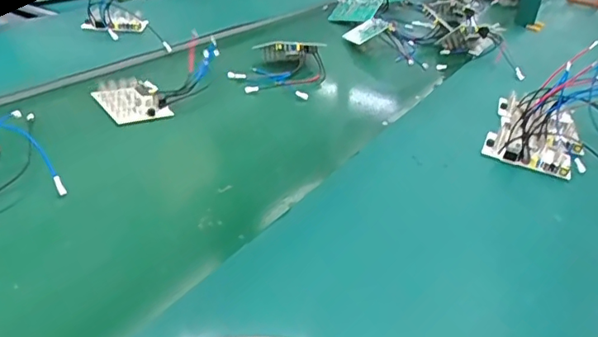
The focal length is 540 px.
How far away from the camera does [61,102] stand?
81.8 cm

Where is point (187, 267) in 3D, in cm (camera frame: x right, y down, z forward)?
(-11.6, 10.3, 56.6)

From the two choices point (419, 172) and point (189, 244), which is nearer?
point (189, 244)

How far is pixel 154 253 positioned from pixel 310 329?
19.7 centimetres

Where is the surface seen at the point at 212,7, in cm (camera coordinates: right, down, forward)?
(-22.3, -41.5, 140.3)

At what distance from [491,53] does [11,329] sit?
106.1cm

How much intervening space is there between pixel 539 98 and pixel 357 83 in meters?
0.464

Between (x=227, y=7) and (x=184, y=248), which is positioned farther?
(x=227, y=7)

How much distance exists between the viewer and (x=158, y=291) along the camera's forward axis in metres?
0.547

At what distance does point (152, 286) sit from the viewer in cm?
54.5

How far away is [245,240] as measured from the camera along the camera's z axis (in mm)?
601

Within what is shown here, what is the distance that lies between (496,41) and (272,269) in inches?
33.40

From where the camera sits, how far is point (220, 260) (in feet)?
1.915

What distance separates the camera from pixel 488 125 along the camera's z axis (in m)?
0.915

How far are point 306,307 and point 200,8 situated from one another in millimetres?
955

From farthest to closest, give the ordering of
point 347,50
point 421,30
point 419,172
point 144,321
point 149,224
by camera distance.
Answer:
point 421,30, point 347,50, point 419,172, point 149,224, point 144,321

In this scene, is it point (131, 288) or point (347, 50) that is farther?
point (347, 50)

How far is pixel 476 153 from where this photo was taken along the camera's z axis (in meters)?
0.827

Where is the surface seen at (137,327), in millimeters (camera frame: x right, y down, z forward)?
(-158, 155, 531)

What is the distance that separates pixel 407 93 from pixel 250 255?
732mm

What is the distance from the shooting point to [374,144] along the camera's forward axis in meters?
0.783

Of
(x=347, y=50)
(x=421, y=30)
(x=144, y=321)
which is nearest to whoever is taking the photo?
(x=144, y=321)

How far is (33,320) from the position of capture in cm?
49.4
